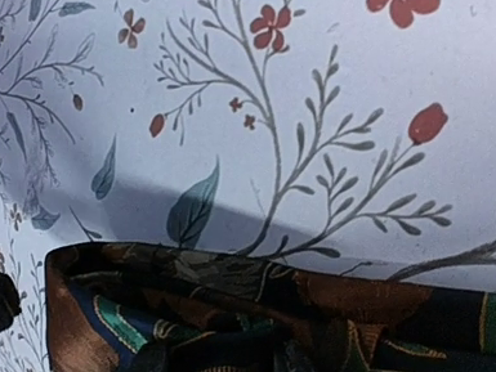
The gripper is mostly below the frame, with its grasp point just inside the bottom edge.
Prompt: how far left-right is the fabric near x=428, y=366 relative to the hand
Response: Estimate: 0.041 m to the right.

